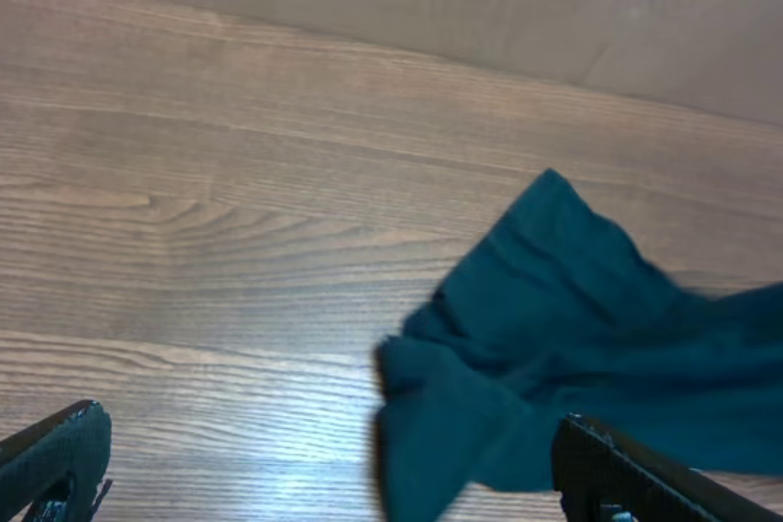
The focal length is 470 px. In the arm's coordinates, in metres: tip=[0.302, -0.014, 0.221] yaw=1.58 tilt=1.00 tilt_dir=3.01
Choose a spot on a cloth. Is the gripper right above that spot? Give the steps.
Cloth: pixel (557, 331)
Spot straight below the gripper: (250, 500)
Gap right in the picture ≈ 0.245 m
Gap up in the picture ≈ 0.135 m
Picture right, in the arm's axes = (cos(yaw), sin(yaw)) = (cos(1.58), sin(1.58)) = (-0.009, 1.000)
Picture up, in the arm's axes = (-sin(yaw), cos(yaw)) = (-1.000, -0.009)
Move = gap right × picture right + gap up × picture up = 0.245 × (-0.009, 1.000) + 0.135 × (-1.000, -0.009) = (-0.137, 0.244) m
Goal = tip + move = (0.302, -0.014) + (-0.137, 0.244) = (0.165, 0.230) m
Length of the move = √((-0.137)² + 0.244²) = 0.280 m
Lined up (within 0.02 m)? 0.280 ≥ 0.02, so no
